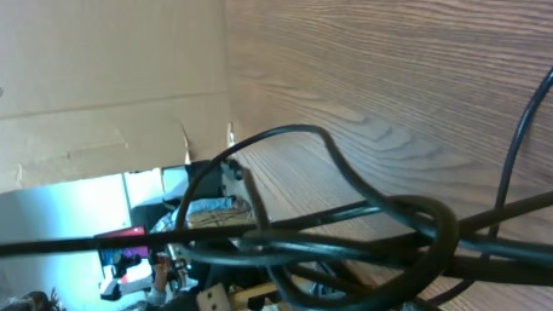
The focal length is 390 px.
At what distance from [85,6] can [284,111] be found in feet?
1.36

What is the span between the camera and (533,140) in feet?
0.88

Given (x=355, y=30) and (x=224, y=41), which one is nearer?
(x=355, y=30)

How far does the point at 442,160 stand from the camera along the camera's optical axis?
1.109 feet

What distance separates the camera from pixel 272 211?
2.354 ft

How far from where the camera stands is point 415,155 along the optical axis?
0.36 meters

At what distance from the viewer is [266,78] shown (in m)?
0.64

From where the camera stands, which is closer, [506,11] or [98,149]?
[506,11]

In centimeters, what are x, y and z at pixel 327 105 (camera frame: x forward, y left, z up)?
(48.6, -6.0, 5.9)

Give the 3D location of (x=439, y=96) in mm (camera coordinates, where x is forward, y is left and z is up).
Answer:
(329, -128, 47)

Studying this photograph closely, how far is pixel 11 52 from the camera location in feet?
2.12

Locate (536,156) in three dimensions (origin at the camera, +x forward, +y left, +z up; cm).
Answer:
(26.7, -16.4, -0.1)

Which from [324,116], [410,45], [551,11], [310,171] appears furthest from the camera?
[310,171]

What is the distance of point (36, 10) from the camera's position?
0.64 m

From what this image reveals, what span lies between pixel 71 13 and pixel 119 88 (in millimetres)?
153

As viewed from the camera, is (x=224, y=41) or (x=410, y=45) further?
(x=224, y=41)

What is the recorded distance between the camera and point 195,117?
2.704ft

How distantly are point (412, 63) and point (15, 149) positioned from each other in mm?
700

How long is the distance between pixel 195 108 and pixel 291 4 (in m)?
0.36

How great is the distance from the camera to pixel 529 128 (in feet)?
0.88

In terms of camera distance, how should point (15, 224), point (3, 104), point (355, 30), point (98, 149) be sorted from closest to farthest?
1. point (355, 30)
2. point (3, 104)
3. point (98, 149)
4. point (15, 224)

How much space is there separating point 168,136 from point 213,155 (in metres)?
0.11

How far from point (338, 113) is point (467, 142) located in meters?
0.17
